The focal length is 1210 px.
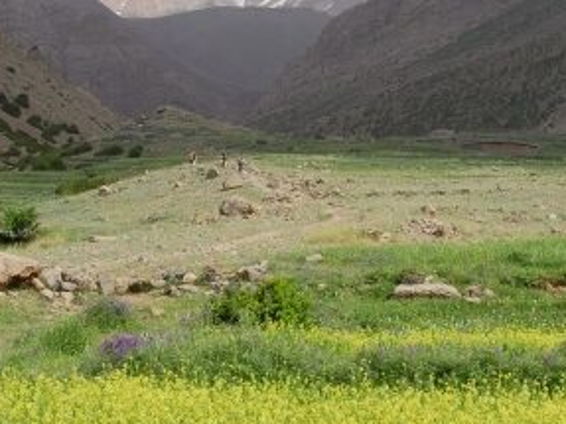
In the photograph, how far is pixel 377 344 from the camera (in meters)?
20.3

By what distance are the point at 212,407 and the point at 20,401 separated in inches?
102

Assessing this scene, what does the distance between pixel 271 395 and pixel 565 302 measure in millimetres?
12756

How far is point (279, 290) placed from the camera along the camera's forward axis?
25.5m

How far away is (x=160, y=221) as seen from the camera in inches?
1842

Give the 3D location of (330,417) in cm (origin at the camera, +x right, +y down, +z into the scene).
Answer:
(53, 225, 1342)

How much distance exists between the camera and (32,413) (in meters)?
14.4

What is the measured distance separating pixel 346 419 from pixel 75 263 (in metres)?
25.1

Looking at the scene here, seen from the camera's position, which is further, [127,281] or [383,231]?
[383,231]

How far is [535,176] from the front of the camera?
2517 inches

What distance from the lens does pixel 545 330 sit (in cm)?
2484

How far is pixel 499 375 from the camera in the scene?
17544 mm

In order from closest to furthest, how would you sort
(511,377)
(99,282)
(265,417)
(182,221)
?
(265,417)
(511,377)
(99,282)
(182,221)

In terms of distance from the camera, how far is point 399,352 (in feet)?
62.4

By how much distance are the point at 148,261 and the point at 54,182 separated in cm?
4105

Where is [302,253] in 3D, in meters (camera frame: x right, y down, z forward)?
(0.57, 1.18, 34.79)

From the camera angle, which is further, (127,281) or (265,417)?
(127,281)

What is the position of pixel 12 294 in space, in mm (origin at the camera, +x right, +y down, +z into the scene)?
(-6760, 2063, 30935)

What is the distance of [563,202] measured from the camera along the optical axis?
47.2m

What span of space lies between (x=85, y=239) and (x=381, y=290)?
17.2 m

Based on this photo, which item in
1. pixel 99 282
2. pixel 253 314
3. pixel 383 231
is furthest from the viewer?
pixel 383 231

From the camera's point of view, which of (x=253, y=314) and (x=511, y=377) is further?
(x=253, y=314)

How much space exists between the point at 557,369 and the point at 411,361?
2204 mm
